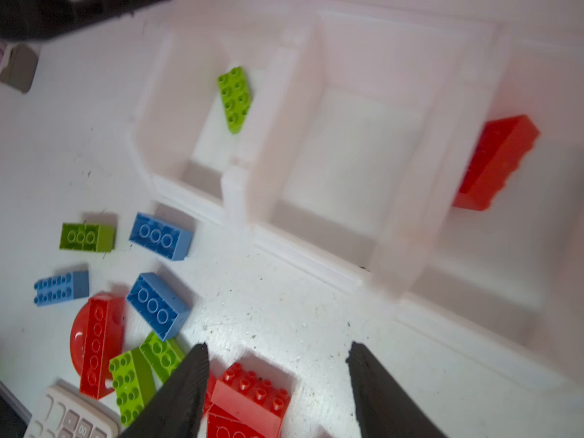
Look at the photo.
If you stood in front of the camera, facing it, which way, left or right, would you turn your head to look straight at the red lego at (509, 135)?
Answer:
left
With the photo rotated by two full turns, is the green brick at (134, 387) to the right or left of the red lego at (509, 135)?
Answer:
left
Cutting the print down the middle and keeping only the left piece, would you still have most of the blue brick at (154, 300)?
Answer:
yes
If the blue brick at (154, 300) drifted to the right in the image, would it gain clearance from the blue lego at (61, 288)?
Answer:
yes
Suppose the blue lego at (61, 288) and a cup placed at the exact middle of the image trade positions. Which way does the blue lego at (61, 288) travel, left or right?
Answer:
right
If the photo is revealed on screen with a downward wipe, which of the red lego at (509, 135) or the blue lego at (61, 288) shows up first?
Answer:
the red lego
